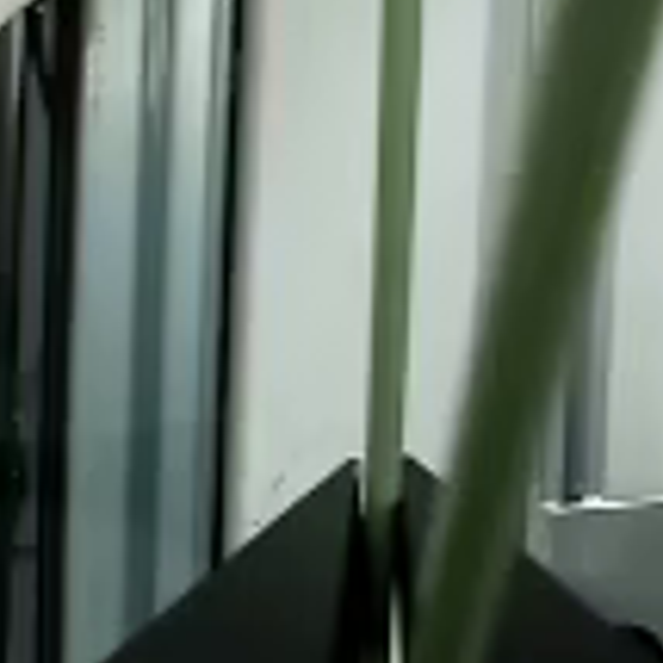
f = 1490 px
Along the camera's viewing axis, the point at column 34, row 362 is 36.1 centimetres out.
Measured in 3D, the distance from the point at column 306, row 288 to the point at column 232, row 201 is 2.9 centimetres.
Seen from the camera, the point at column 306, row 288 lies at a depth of 37.3 centimetres.
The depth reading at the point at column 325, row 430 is 37.7 centimetres.
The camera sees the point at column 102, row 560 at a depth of 36.9 centimetres.
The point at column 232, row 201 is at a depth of 37.1 centimetres.
